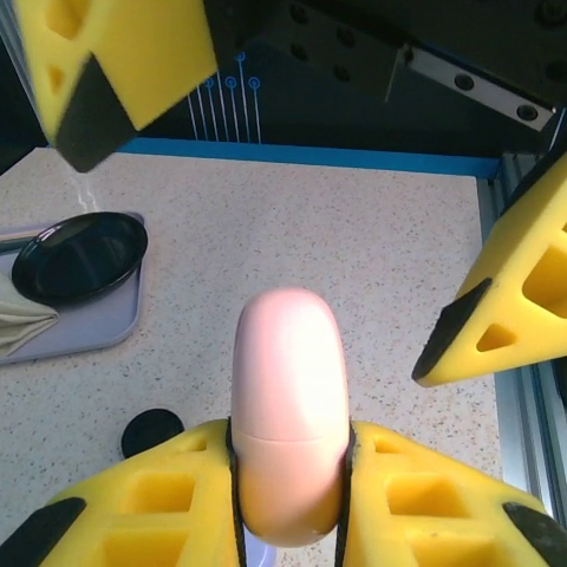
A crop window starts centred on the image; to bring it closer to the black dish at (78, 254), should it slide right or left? Left.
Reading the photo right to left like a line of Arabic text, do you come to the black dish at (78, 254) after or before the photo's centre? After.
